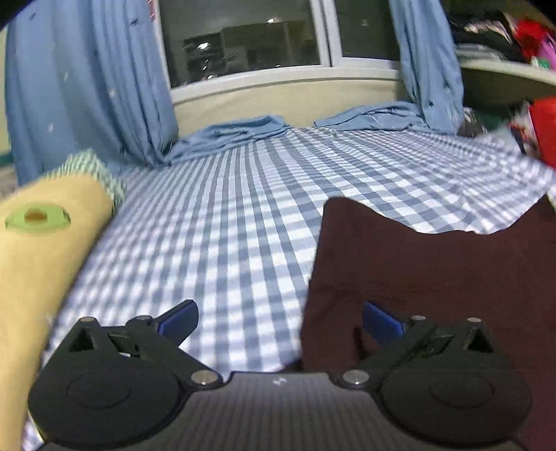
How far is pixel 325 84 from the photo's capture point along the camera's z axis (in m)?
1.056

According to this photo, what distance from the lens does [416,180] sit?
19.72 inches

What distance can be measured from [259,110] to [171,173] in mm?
532

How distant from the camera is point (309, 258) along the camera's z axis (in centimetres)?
33.0

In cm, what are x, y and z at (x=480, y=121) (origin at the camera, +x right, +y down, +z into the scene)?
(92.5, -55.3, 83.0)

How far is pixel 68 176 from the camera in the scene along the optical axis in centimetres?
44.8

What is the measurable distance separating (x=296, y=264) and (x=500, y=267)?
26.0 cm

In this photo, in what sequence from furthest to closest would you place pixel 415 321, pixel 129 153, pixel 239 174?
pixel 129 153
pixel 239 174
pixel 415 321

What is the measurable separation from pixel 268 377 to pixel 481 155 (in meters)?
0.908

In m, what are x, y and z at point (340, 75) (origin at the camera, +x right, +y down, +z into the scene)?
(0.287, -0.804, 1.043)

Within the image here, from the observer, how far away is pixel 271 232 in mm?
394

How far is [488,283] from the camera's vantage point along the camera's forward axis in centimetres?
20.9

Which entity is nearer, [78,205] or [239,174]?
[78,205]

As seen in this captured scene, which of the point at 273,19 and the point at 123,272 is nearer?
the point at 123,272

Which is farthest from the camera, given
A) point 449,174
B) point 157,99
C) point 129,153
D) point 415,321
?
point 129,153

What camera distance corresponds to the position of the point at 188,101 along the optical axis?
3.183 feet

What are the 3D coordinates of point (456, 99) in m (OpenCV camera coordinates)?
(0.786, -0.634, 0.822)

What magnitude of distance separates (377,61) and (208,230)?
128.9 cm

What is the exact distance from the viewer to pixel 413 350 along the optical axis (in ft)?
0.239

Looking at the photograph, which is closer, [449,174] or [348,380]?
[348,380]

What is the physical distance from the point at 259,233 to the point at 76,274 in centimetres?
35.3

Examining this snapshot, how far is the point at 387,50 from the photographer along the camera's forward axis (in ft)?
3.432

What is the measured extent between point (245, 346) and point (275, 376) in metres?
0.187
